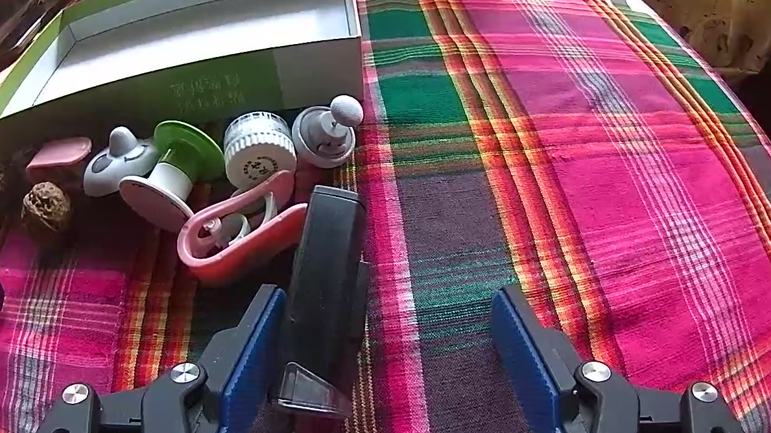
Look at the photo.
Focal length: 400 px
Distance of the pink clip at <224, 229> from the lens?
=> 12.7 cm
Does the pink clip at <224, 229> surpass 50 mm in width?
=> no
